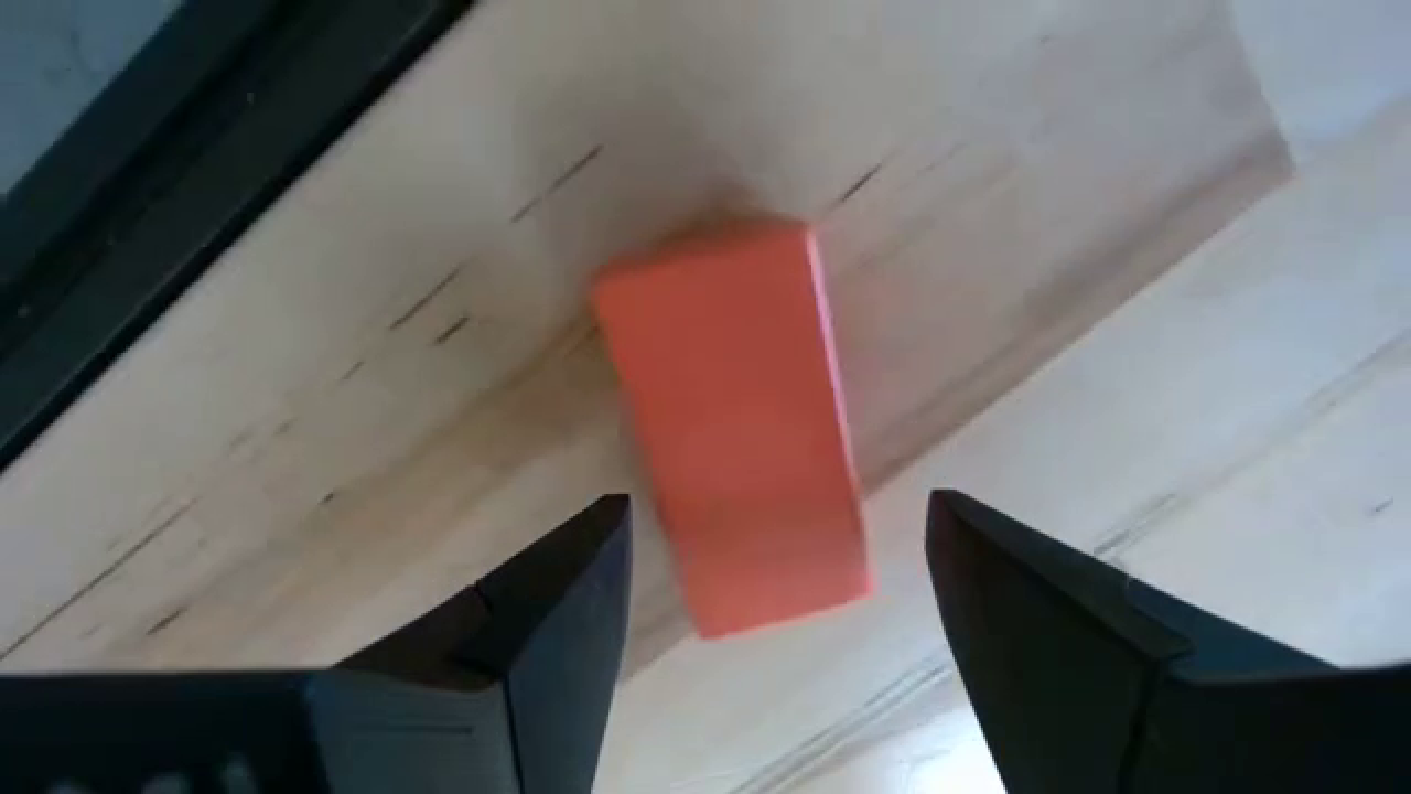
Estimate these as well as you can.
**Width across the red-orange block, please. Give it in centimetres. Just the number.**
2.8

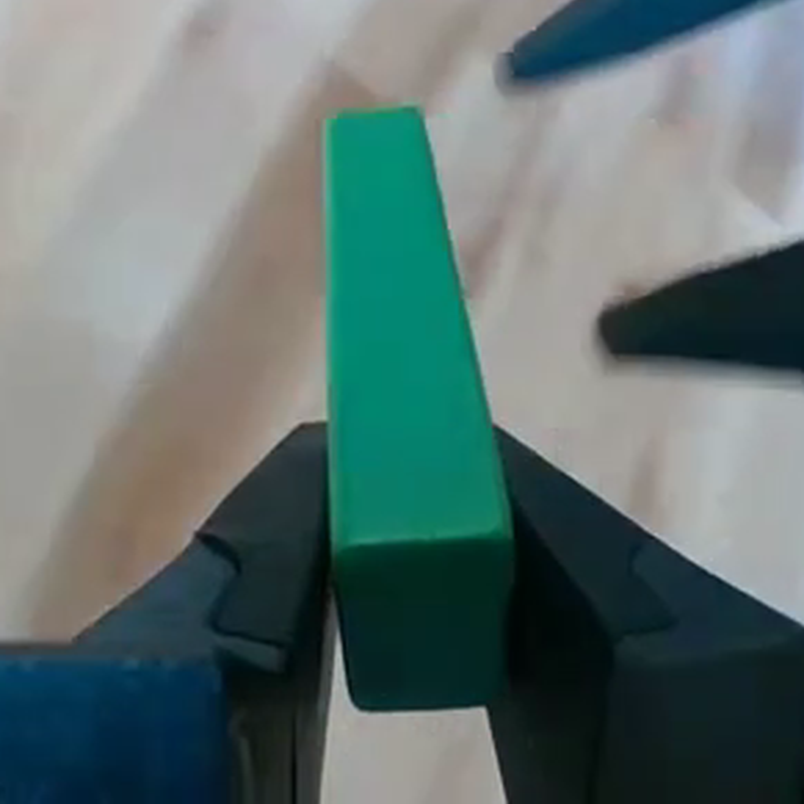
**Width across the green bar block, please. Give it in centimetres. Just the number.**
1.5

